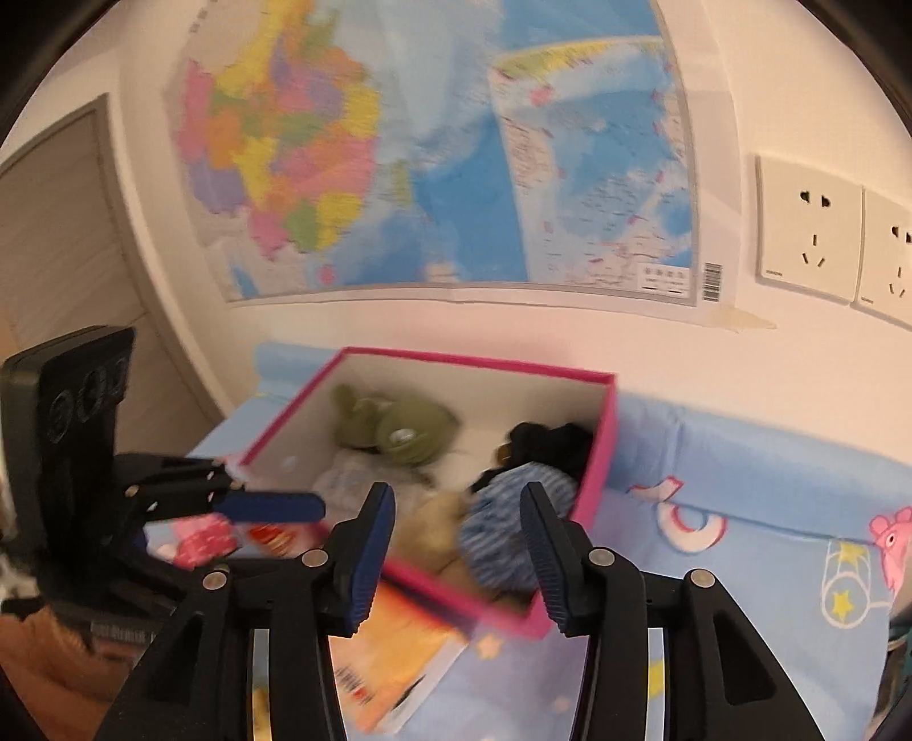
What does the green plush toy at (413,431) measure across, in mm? Roughly 54 mm
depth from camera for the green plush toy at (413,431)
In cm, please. Roughly 30.6 cm
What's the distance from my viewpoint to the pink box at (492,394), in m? Roughly 0.307 m
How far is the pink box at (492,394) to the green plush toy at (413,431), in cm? Roughly 7.6 cm
